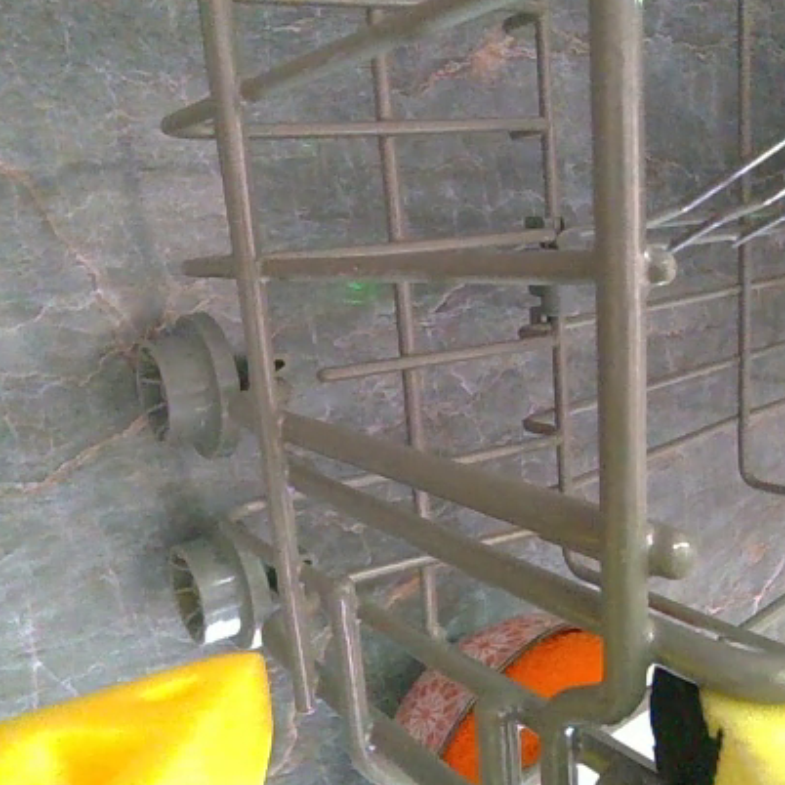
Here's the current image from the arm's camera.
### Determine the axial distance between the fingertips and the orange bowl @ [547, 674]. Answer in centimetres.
8.9cm.

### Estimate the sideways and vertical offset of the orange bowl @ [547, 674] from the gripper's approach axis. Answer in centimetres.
Right 2.5cm, then down 8.8cm.

